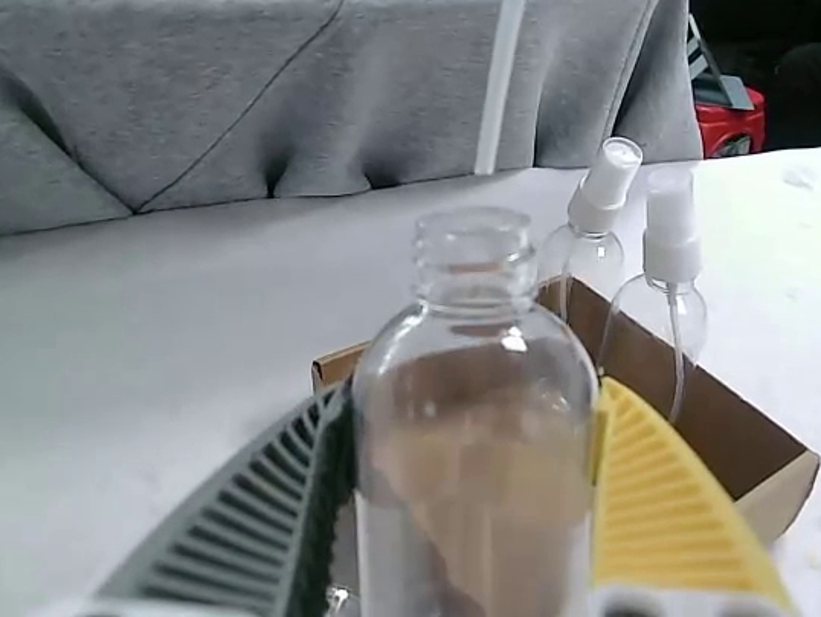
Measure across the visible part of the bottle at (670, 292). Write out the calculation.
True size ≈ 3.3 cm
Opposite edges: (628, 281), (706, 303)
Apparent size = sqrt((706 - 628)^2 + (303 - 281)^2) = 81 px
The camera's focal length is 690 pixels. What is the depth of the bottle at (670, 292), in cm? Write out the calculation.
Distance = focal length * true size / apparent size = 690 * 3.3 / 81 = 28.1 cm
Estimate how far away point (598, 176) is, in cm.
29.6
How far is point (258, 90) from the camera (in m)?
0.383
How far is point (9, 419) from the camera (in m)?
0.348
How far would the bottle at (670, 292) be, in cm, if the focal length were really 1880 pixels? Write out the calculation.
Distance = focal length * true size / apparent size = 1880 * 3.3 / 81 = 76.6 cm
